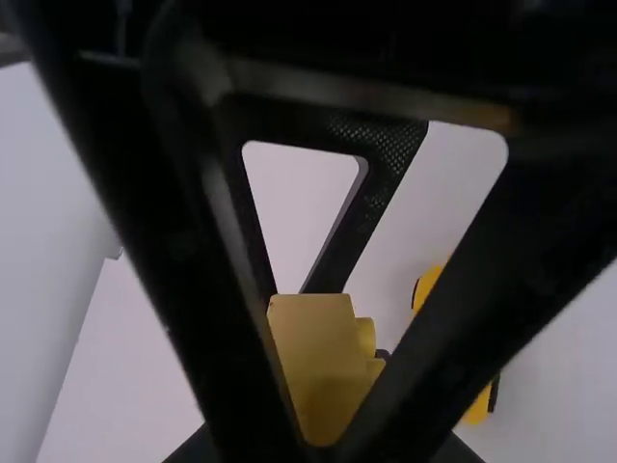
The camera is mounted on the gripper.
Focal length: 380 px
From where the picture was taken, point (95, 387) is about 41.4 centimeters away.
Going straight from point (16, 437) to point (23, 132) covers 34.5 centimeters.
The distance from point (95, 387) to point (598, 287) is 47.9 centimeters.
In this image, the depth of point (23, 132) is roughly 40.0 centimeters.
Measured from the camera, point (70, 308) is 46.4 centimeters away.
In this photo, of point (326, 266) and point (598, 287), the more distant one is point (598, 287).
